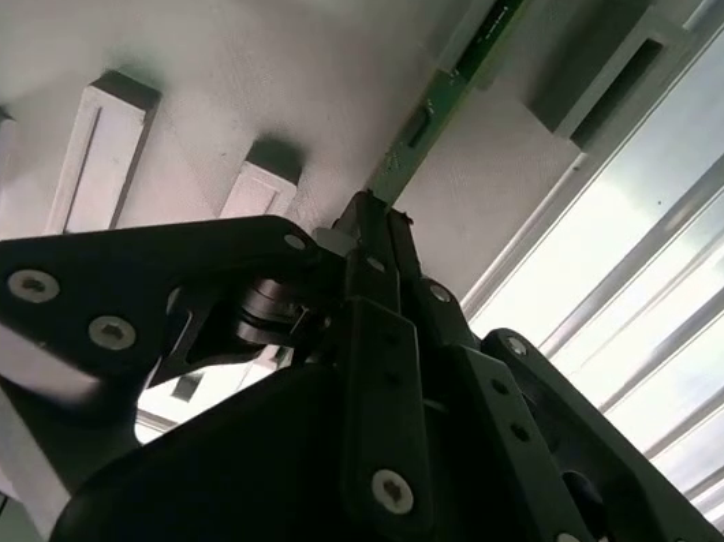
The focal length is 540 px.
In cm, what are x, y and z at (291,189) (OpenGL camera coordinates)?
(-2.1, 2.4, -16.0)

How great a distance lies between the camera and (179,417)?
0.794 ft

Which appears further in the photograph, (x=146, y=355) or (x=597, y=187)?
(x=597, y=187)

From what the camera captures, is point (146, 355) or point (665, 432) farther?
point (665, 432)

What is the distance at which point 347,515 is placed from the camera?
6.0 cm

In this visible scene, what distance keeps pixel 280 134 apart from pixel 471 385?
0.10 m

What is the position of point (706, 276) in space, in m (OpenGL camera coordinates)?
(0.126, -0.002, -0.201)

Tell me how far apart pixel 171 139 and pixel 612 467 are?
143 mm

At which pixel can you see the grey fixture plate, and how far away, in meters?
(313,59), 0.151 meters

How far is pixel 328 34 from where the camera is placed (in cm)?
14.8

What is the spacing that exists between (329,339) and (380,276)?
0.03 meters

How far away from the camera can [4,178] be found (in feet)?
0.56

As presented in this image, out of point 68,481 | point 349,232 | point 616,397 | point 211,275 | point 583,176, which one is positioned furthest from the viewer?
point 616,397

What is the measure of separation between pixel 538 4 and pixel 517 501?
108 millimetres

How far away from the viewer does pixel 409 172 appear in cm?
15.5

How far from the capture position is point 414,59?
5.97 inches

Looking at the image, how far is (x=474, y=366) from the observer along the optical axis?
0.323 ft

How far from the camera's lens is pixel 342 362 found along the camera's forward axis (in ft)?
0.28
